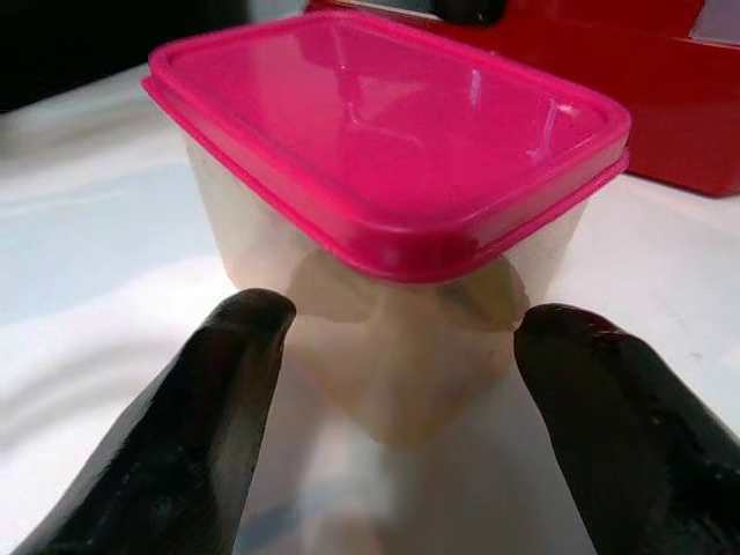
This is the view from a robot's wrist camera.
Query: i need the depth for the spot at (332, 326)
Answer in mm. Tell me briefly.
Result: Close to 106 mm.
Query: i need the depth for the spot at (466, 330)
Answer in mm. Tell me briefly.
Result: Close to 98 mm.
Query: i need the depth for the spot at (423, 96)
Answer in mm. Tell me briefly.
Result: Close to 114 mm.
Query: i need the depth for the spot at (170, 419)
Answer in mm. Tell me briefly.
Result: Close to 61 mm.
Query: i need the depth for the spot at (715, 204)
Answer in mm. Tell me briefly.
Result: Close to 191 mm.
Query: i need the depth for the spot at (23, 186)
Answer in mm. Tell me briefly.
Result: Close to 192 mm.
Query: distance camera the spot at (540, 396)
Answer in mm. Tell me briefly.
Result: 93 mm, roughly.
